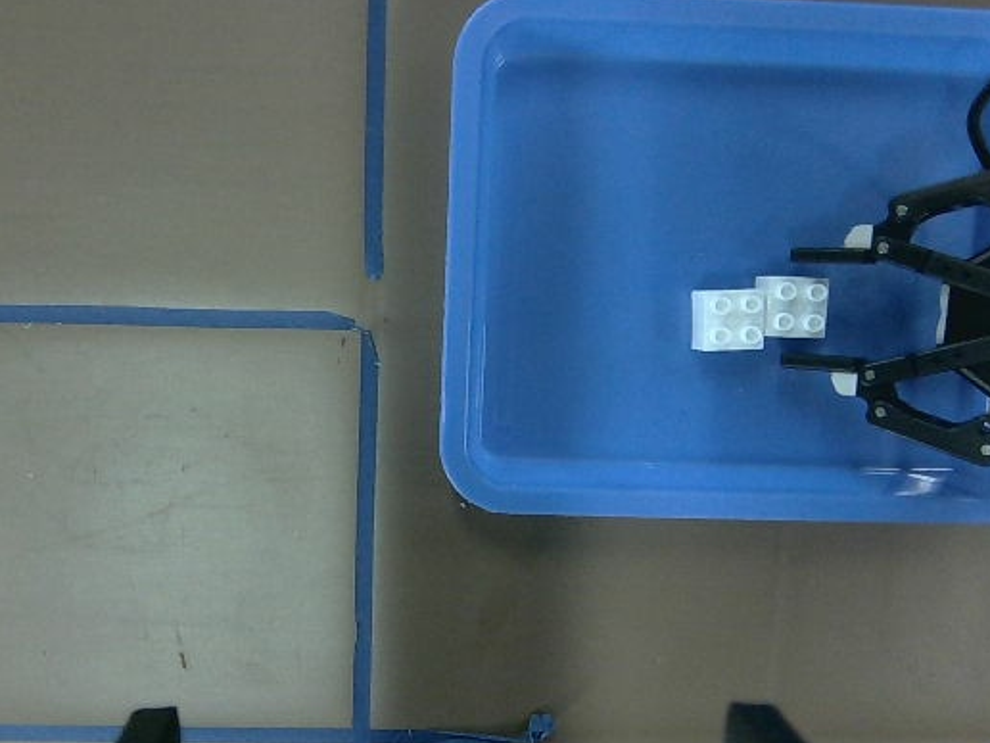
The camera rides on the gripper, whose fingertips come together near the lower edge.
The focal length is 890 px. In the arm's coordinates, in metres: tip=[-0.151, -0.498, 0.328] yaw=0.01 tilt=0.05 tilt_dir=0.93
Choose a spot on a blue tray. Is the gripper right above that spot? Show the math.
Blue tray: at (649, 143)
Spot straight below the gripper: (397, 455)
Gap right in the image: about 0.139 m
Gap up in the image: about 0.167 m
Image right, in the arm's axes = (cos(yaw), sin(yaw)) = (cos(0.01), sin(0.01)) = (1.000, 0.010)
Image up, in the arm's axes = (-sin(yaw), cos(yaw)) = (-0.010, 1.000)
Move = gap right * image right + gap up * image up = 0.139 * (1.000, 0.010) + 0.167 * (-0.010, 1.000) = (0.137, 0.168) m
New position = tip + move = (-0.151, -0.498) + (0.137, 0.168) = (-0.014, -0.330) m
Distance to move = sqrt(0.137^2 + 0.168^2) = 0.217 m
Lined up (within 0.02 m)? 0.217 >= 0.02, so no
